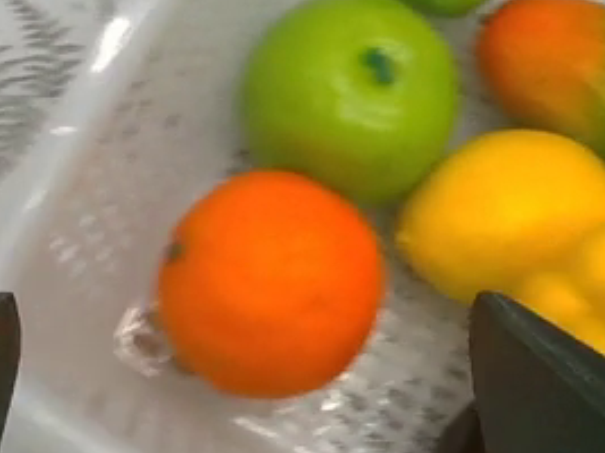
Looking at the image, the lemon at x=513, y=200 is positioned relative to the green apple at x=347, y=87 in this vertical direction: down.
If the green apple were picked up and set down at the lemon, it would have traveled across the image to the right.
